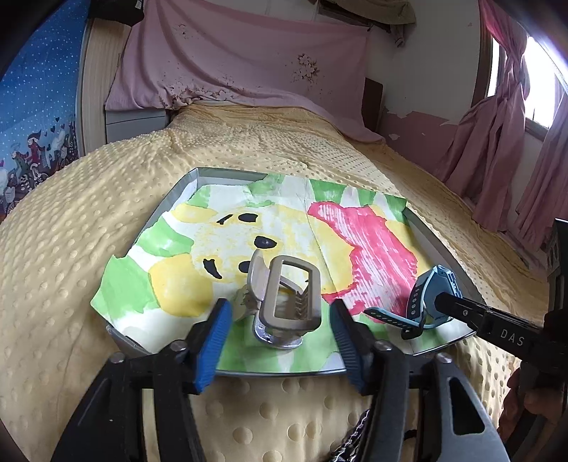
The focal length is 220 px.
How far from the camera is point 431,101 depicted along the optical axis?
0.892 metres

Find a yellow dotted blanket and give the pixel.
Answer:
[89, 213]

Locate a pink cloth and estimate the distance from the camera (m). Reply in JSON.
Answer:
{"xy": [231, 64], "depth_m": 0.994}

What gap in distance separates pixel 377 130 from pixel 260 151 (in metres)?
1.462

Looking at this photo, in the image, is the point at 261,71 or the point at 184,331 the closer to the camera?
the point at 184,331

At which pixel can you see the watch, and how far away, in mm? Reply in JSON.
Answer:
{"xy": [431, 288], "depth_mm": 171}

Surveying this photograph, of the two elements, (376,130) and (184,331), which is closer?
(184,331)

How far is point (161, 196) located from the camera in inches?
10.14

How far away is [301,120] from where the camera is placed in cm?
96.5

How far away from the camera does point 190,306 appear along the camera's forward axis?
143 millimetres

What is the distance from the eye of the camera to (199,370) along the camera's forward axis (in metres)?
0.063

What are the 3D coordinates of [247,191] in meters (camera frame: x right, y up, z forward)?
(-0.045, 0.076, 0.286)

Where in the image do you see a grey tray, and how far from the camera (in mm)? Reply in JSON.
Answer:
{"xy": [185, 188], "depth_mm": 240}

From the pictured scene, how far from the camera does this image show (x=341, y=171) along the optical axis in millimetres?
475

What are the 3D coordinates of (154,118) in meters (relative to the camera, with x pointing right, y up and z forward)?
(-0.693, 0.713, 0.905)

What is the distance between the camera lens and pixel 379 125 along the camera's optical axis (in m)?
1.449

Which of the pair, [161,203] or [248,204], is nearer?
[161,203]

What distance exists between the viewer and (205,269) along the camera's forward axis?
0.576 feet

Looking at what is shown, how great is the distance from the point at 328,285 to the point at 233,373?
4.94 inches

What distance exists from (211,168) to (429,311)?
305 mm

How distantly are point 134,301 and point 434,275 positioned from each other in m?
0.248
